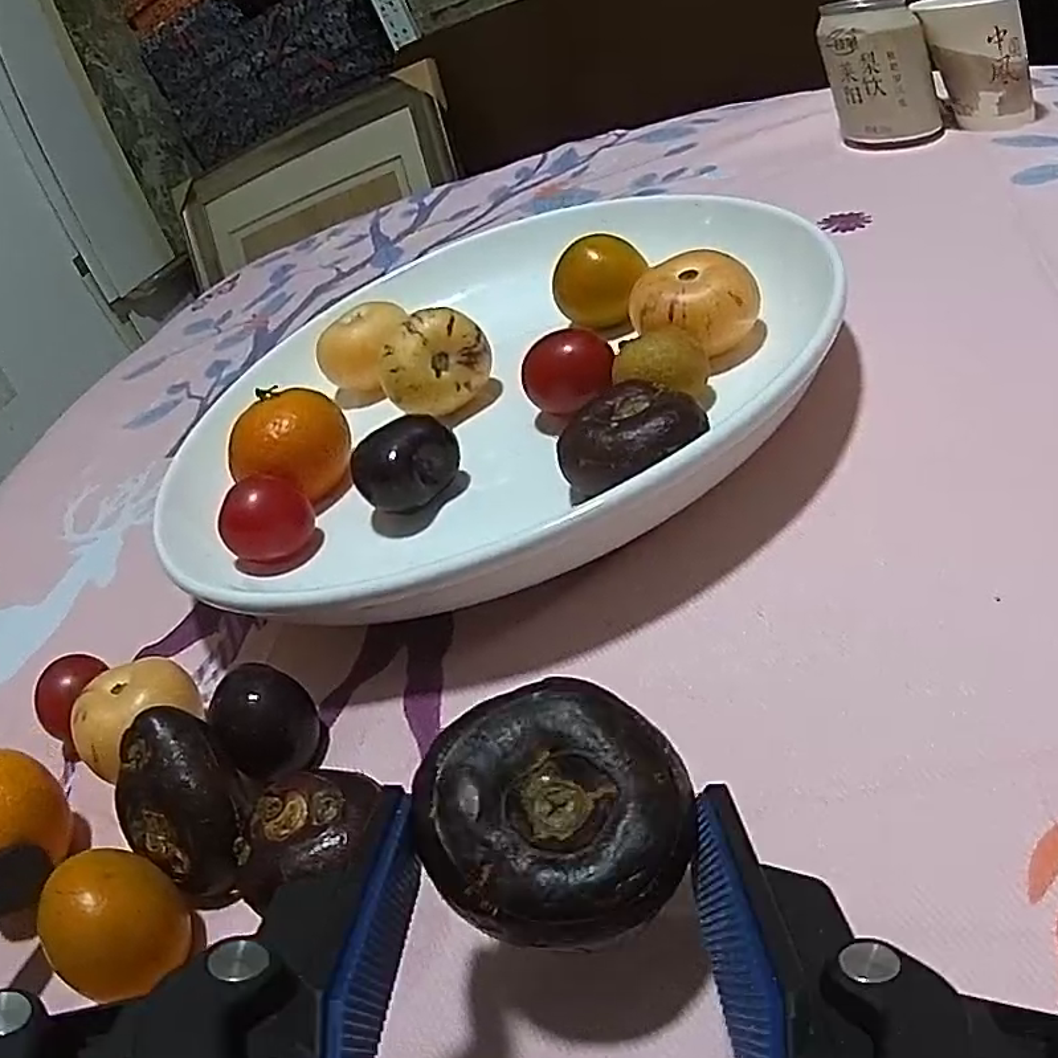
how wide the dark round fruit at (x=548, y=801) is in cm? around 4.1 cm
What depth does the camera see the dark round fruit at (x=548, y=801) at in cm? around 11.6 cm
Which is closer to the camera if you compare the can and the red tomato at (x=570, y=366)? the red tomato
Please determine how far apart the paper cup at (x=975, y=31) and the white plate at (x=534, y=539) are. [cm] around 42.8 cm
